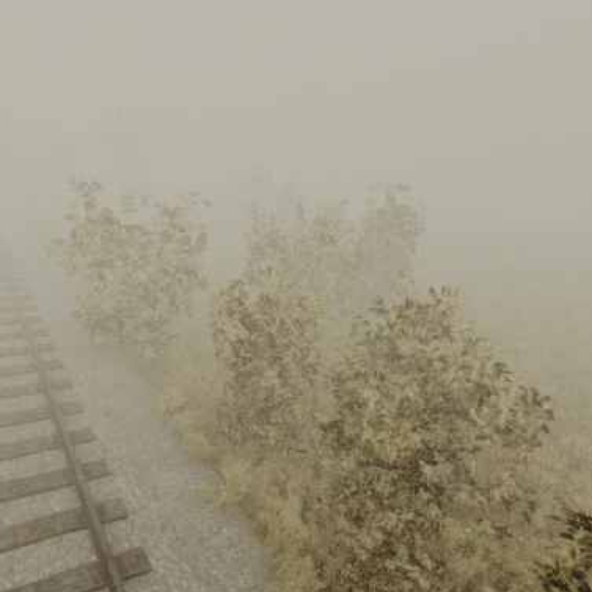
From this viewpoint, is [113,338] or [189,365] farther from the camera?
[189,365]

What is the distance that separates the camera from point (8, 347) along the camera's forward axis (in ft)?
37.6

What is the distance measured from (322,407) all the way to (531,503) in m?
4.60

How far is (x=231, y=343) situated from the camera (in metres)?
8.82

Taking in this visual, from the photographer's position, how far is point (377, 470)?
590 centimetres

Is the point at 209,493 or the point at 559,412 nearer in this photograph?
the point at 209,493

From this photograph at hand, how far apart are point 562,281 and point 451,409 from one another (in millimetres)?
20665

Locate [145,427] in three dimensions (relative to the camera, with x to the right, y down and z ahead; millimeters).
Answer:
(-2901, 2535, 9312)

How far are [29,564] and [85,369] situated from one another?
5.75 m

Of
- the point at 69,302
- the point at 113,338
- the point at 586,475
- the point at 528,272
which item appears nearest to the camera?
the point at 586,475

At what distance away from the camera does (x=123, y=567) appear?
5944mm

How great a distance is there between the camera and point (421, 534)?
250 inches

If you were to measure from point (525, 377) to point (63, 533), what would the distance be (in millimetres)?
11943

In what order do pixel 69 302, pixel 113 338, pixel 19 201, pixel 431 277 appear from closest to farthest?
1. pixel 113 338
2. pixel 69 302
3. pixel 431 277
4. pixel 19 201

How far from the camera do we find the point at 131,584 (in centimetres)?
580

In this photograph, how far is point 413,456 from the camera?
250 inches

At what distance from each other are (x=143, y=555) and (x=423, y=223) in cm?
1486

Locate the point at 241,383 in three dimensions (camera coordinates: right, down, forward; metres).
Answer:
(-0.96, 1.52, 8.48)

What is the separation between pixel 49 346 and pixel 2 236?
13512mm

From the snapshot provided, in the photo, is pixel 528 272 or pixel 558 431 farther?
pixel 528 272

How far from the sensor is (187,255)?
12201 mm

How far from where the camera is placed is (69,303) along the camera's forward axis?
610 inches
